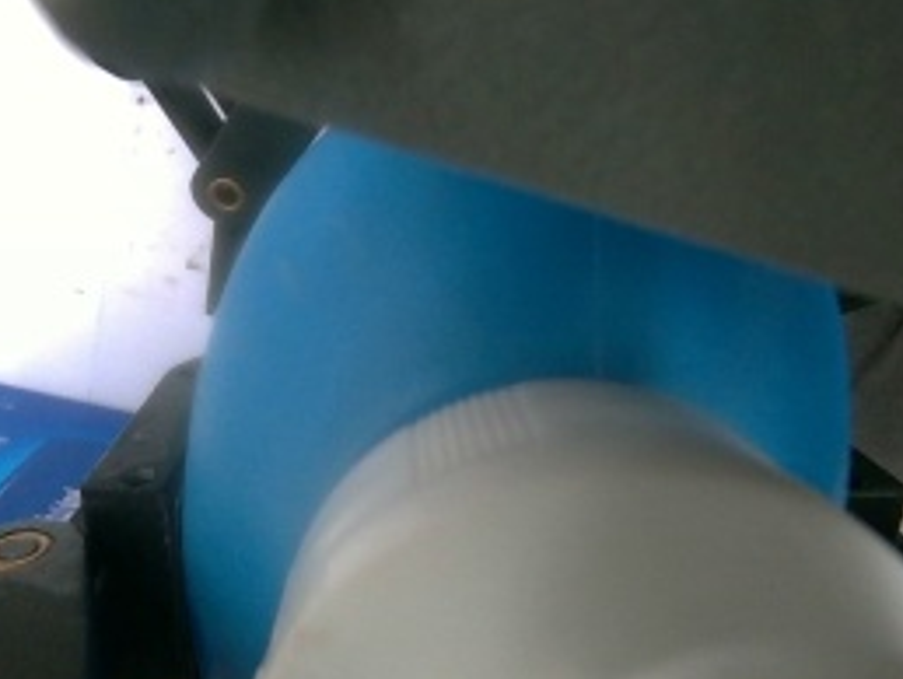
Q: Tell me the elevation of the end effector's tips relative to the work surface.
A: 24.3 centimeters
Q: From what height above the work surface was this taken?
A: 35.1 centimeters
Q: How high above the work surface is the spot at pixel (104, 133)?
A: 0.0 centimeters
